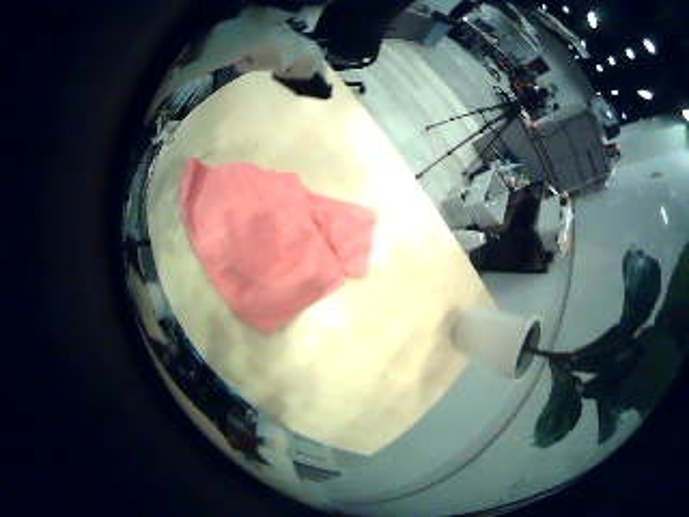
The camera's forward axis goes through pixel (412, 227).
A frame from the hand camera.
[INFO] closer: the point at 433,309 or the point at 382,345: the point at 382,345
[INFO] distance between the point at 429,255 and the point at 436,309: 15.2 cm
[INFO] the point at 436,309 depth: 41.4 cm
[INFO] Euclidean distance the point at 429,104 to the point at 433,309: 206.4 cm
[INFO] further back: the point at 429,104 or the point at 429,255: the point at 429,104
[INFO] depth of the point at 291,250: 21.3 cm
